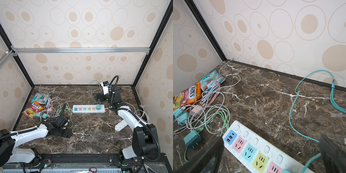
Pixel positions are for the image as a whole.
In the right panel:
Query: Please estimate how far the power strip seen at (x=256, y=141) lies ahead of the gripper tips along its pointing axis. Use millimetres.
Result: 129 mm
Query: Please give the horizontal and the vertical move that line up the jaws with the power strip seen at (x=256, y=141). Use millimetres.
Result: left: 45 mm, then down: 185 mm
